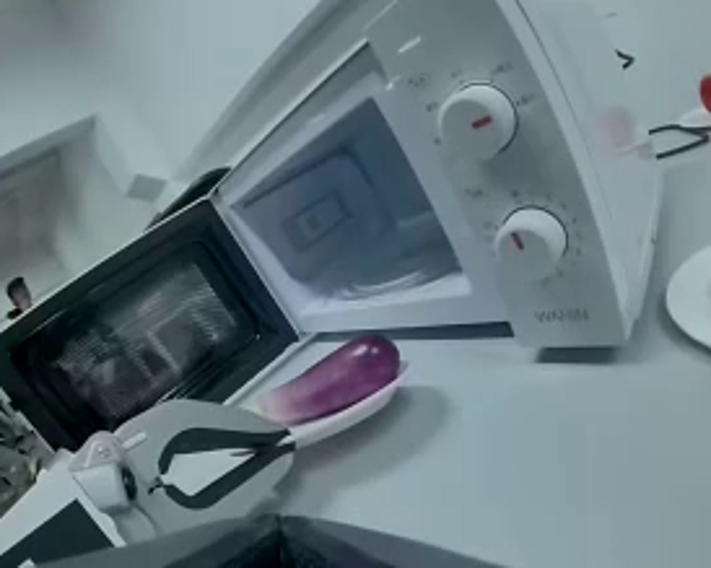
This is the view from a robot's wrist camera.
Q1. Work out how far the surface at (382, 309) is from the camera's viewpoint. (in cm) Answer in JSON.
A1. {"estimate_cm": 42.1}

Q2. Can you see whether the surface at (442, 385) or the surface at (63, 167) is farther from the camera? Answer in JSON.
A2. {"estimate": "surface at (63, 167)"}

Q3. In this picture, how far from the camera is the eggplant at pixel (336, 372) in cm? Answer in JSON.
A3. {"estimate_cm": 28.3}

Q4. Please verify whether the lens is less than 45 centimeters from the surface at (569, 164). Answer in JSON.
A4. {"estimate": true}

